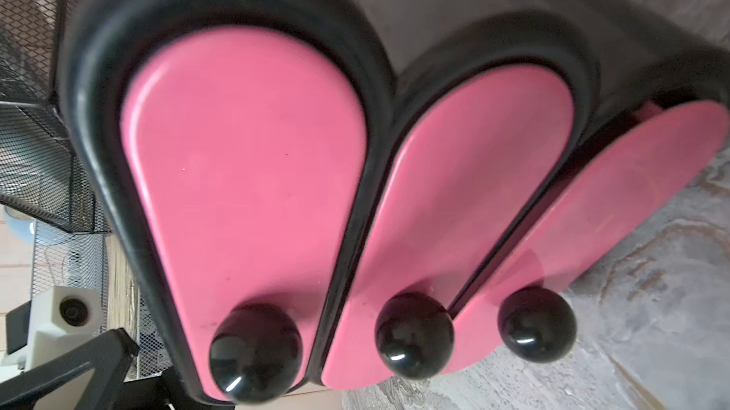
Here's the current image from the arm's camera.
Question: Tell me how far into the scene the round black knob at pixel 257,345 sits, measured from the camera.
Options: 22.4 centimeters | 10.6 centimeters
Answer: 10.6 centimeters

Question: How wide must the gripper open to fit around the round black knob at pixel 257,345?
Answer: 2.9 centimeters

